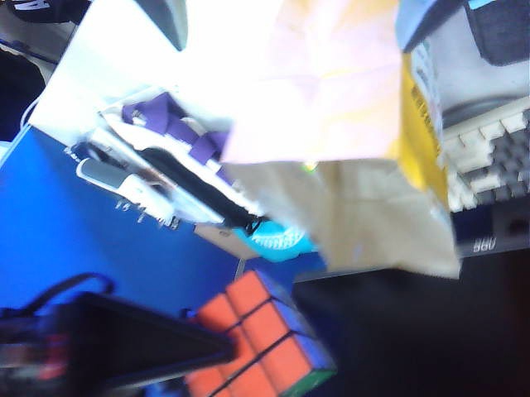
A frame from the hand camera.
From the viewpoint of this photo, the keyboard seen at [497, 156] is 18.7 in away.
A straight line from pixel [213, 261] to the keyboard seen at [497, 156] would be 26.4 in long.
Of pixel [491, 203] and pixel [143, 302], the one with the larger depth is pixel [143, 302].
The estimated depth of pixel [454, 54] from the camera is 16.8 in.
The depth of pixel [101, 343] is 7.7 in.
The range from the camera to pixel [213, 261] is 37.7 in.
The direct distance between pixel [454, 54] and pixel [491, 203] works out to 9.4 in.
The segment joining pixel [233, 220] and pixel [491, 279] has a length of 17.4 in.
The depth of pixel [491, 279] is 15.6 in.
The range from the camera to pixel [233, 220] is 28.6 in.
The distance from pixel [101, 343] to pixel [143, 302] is 25.4 in.
